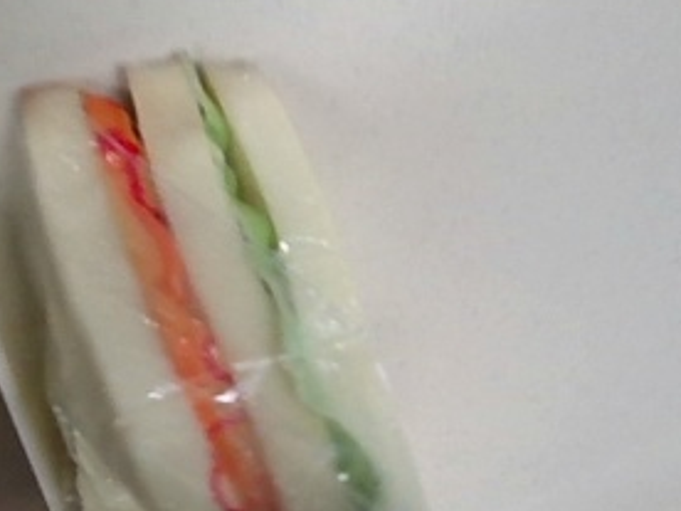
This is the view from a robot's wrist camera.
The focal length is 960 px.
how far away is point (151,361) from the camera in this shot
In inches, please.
6.1 in
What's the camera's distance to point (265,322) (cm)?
15.8 cm
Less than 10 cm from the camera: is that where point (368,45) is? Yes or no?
No
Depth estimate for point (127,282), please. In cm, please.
15.8 cm
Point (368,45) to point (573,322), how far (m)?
0.093 m
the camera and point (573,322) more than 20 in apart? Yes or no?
No
